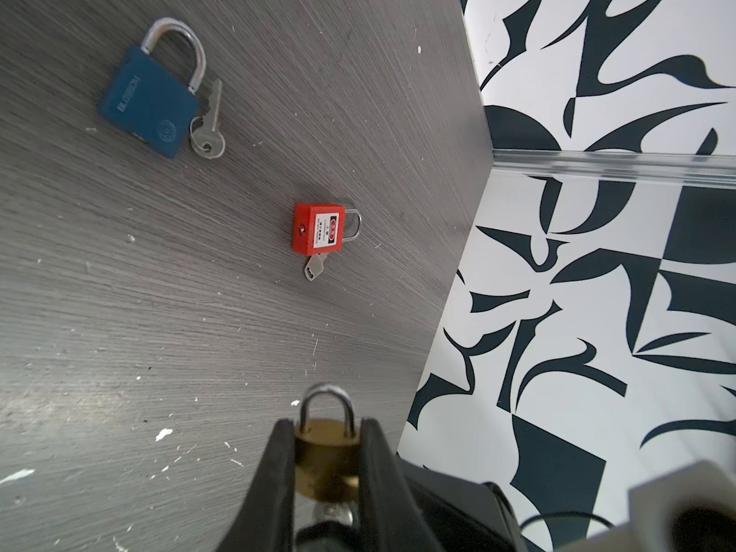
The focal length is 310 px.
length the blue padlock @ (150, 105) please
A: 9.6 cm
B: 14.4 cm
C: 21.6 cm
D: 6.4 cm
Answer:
D
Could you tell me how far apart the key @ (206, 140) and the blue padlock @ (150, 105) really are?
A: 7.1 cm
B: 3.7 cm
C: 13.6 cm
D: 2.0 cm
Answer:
B
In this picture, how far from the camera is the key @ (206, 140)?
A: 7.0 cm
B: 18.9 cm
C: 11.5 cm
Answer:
B
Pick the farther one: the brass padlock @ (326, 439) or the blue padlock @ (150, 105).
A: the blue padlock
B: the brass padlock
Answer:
A
